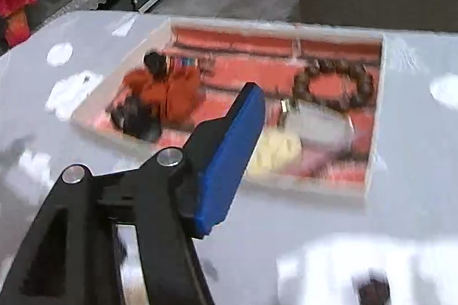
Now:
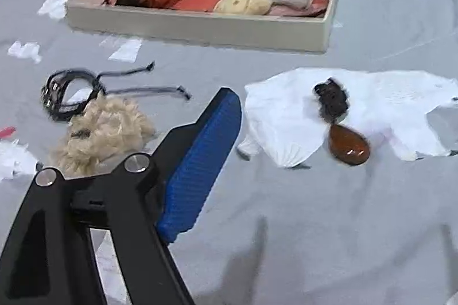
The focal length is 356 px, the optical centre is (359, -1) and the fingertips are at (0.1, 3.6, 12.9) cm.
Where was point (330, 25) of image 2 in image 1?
[373, 168]
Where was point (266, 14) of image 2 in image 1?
[296, 169]
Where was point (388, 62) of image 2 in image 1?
[438, 218]
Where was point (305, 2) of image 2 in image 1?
[342, 141]
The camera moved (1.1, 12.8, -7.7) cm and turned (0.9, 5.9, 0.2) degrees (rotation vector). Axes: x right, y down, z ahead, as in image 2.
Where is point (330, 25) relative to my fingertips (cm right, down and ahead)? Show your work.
Match in image 1: (373, 168)
Lens distortion: too large to triangulate
Depth ≈ 36.1 cm
Right of the camera = (x − centre x) × depth ÷ focal length = (330 − 359) × 36.1 ÷ 356 = -2.9 cm
Down from the camera = (y − centre y) × depth ÷ focal length = (25 − (-1)) × 36.1 ÷ 356 = 2.6 cm
From the fingertips = (right, down, depth) − fingertips = (-2.9, 2.6, 36.1) − (0.1, 3.6, 12.9) = (-3.0, -1.0, 23.2) cm
Between the fingers? no
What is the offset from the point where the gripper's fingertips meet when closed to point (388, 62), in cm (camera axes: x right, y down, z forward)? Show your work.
Match in image 1: (438, 218)
Lens distortion: too large to triangulate
Depth ≈ 31.4 cm
Right of the camera = (x − centre x) × depth ÷ focal length = (388 − 359) × 31.4 ÷ 356 = 2.6 cm
Down from the camera = (y − centre y) × depth ÷ focal length = (62 − (-1)) × 31.4 ÷ 356 = 5.6 cm
From the fingertips = (right, down, depth) − fingertips = (2.6, 5.6, 31.4) − (0.1, 3.6, 12.9) = (2.5, 2.0, 18.5) cm
Between the fingers? no
